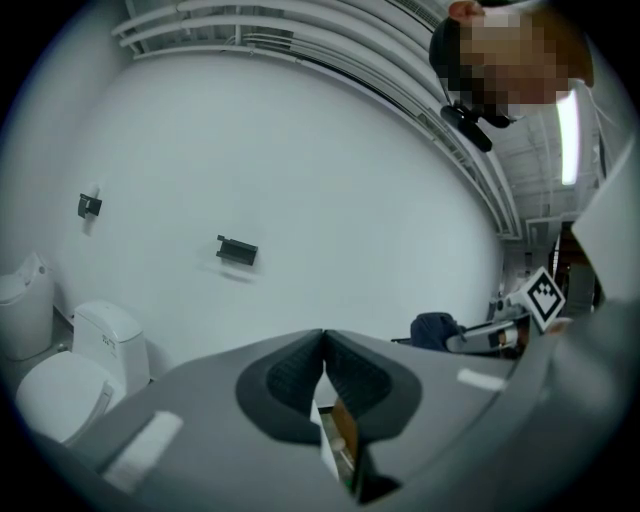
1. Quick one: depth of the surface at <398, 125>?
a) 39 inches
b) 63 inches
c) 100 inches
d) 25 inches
a) 39 inches
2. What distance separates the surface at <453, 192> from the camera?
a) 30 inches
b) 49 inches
b) 49 inches
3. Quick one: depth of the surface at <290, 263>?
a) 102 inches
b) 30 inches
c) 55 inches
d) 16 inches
b) 30 inches
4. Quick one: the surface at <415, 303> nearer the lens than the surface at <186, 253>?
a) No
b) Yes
a) No
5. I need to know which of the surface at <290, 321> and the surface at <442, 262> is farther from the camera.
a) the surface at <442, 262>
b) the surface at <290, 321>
a) the surface at <442, 262>
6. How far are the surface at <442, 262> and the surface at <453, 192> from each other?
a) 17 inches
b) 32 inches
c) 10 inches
b) 32 inches
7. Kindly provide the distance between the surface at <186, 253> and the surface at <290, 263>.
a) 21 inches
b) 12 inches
a) 21 inches
